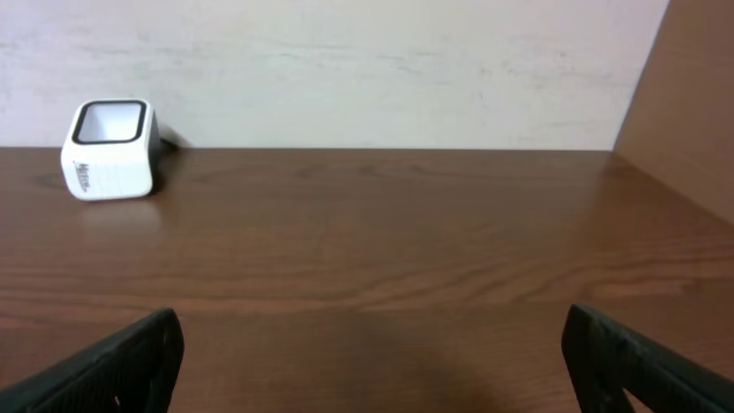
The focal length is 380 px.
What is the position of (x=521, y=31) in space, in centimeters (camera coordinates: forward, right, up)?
(55.0, 22.7, 25.6)

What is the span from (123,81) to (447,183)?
473mm

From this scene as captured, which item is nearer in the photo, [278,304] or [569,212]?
[278,304]

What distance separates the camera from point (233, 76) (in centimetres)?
53.7

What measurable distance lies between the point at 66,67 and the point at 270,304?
464 millimetres

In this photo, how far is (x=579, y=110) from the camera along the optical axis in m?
0.623

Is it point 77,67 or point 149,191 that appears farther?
point 77,67

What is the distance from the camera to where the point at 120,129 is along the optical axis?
1.507 ft

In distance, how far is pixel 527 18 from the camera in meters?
0.541

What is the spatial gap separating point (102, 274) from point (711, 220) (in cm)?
68.9

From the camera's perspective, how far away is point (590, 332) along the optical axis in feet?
0.281

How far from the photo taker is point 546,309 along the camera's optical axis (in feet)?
1.078

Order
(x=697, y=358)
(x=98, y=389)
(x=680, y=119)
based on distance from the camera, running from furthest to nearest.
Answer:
(x=680, y=119)
(x=697, y=358)
(x=98, y=389)

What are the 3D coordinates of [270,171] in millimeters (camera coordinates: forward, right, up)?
(531, -135, 49)

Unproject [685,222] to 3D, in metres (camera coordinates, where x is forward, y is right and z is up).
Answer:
(0.470, 0.398, -0.020)

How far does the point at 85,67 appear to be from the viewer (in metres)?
0.508

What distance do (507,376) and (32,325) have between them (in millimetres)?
358

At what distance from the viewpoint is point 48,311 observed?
0.299 m

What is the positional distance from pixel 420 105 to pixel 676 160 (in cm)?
37.9

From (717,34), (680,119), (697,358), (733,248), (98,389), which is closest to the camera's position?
(98,389)

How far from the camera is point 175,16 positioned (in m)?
0.491

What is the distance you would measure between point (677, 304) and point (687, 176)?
28.4 centimetres
